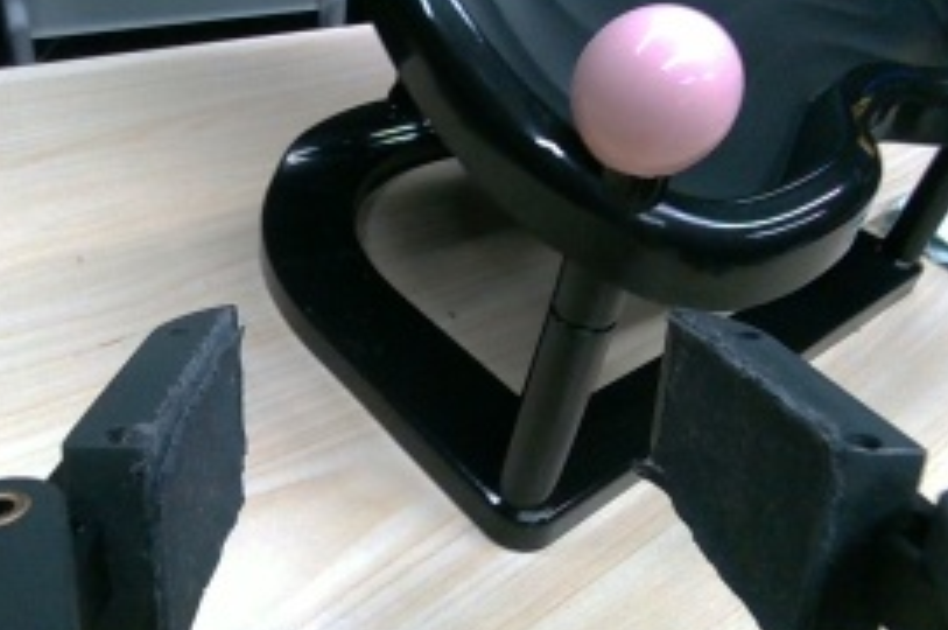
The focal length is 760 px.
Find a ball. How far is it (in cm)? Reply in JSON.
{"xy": [659, 71], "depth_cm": 13.7}
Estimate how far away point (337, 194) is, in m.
0.33
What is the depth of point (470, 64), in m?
0.16
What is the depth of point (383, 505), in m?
0.22
